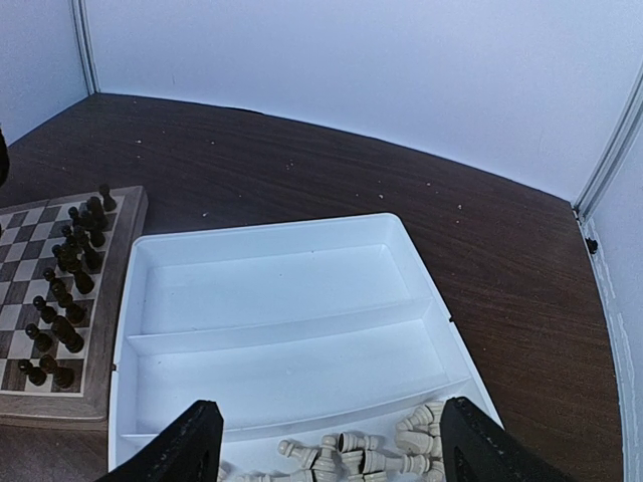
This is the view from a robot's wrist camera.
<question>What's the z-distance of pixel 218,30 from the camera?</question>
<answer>55.1 centimetres from the camera.</answer>
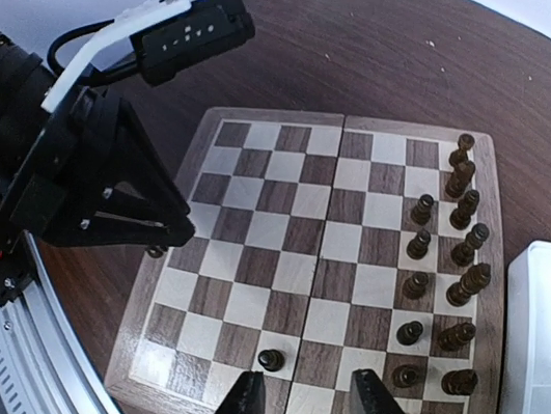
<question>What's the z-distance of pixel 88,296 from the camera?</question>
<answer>30.0 centimetres from the camera.</answer>
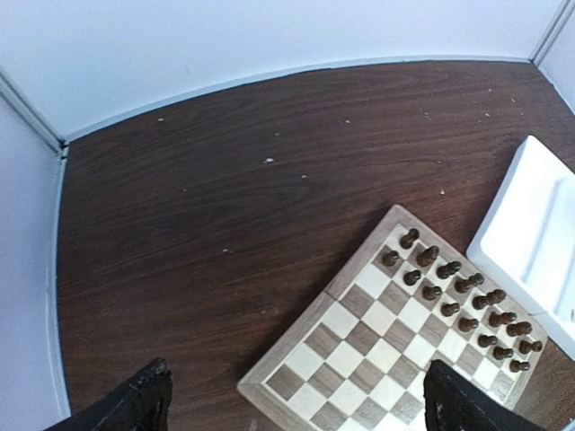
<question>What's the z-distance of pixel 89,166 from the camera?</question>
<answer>43.3 centimetres from the camera.</answer>
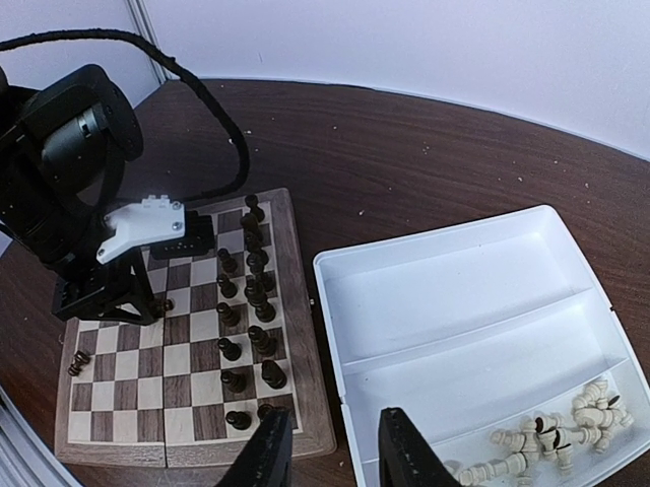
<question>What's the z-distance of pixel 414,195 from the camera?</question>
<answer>40.9 centimetres from the camera.</answer>
